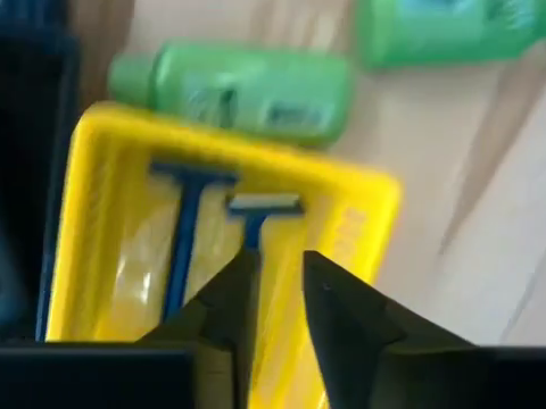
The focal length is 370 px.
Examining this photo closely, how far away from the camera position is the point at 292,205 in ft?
0.590

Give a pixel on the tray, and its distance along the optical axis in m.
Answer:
(363, 193), 0.147 m

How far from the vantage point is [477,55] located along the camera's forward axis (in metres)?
0.177

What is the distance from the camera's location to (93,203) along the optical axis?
0.129 metres

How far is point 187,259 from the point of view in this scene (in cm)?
17.7

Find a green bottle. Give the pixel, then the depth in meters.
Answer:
[233,89], 0.146 meters

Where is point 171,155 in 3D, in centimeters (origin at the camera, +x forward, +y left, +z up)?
(16.1, 4.6, 2.2)

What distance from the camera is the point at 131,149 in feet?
0.504

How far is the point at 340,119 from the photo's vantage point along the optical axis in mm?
163

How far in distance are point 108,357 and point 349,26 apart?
18.1cm

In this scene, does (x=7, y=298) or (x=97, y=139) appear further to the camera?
(x=7, y=298)

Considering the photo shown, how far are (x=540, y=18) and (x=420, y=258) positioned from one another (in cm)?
13.1

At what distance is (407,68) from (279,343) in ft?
0.503

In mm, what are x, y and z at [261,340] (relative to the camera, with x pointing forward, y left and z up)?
(196, 7, -72)

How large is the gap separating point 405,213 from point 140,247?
5.68 inches

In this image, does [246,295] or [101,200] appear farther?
[101,200]

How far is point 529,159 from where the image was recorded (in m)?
0.225

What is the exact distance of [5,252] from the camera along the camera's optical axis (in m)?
0.135

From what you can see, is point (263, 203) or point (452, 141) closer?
point (263, 203)
